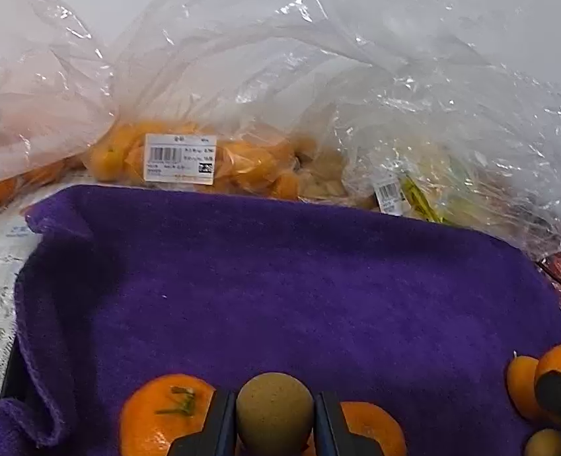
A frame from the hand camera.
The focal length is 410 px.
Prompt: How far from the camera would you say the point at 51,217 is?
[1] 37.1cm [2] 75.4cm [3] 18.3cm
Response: 3

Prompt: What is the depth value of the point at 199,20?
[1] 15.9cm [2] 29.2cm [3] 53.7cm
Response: 1

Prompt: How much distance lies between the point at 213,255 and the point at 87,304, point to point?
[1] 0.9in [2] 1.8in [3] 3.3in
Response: 3

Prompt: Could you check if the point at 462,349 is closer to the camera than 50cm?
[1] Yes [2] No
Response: 1

